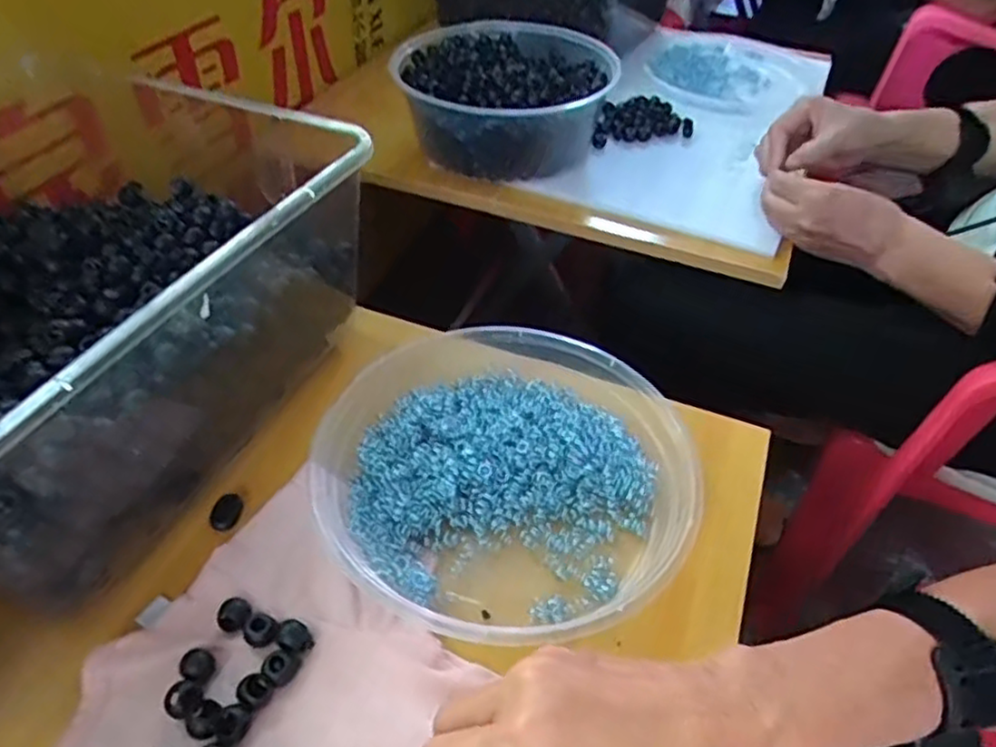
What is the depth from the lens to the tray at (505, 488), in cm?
38.4
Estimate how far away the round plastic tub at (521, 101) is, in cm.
75.5
